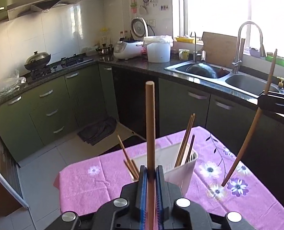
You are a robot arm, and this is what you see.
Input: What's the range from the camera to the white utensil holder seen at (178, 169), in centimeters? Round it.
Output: 31
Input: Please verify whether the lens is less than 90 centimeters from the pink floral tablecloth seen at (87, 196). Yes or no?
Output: yes
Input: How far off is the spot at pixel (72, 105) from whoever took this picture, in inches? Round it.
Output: 66
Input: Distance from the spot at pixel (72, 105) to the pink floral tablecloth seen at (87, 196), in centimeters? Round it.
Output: 144
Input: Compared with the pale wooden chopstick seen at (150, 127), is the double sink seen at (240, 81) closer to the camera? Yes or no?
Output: no
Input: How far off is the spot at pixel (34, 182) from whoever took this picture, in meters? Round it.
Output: 1.26
